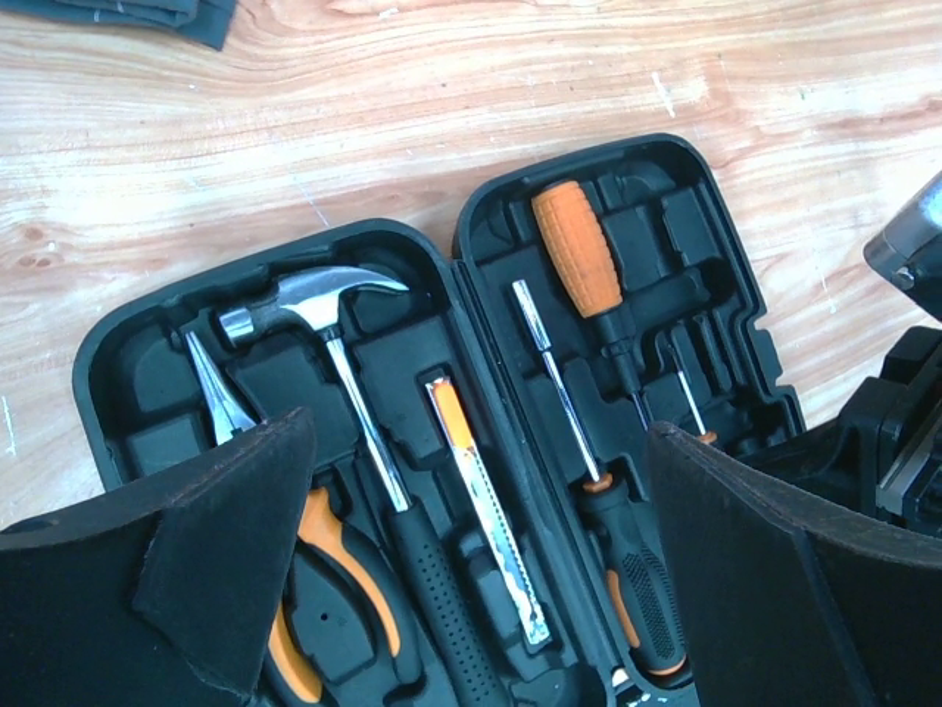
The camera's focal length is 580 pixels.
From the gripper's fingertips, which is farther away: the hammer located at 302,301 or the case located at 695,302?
the case
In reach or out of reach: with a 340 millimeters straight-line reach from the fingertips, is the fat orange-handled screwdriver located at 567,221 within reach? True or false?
true
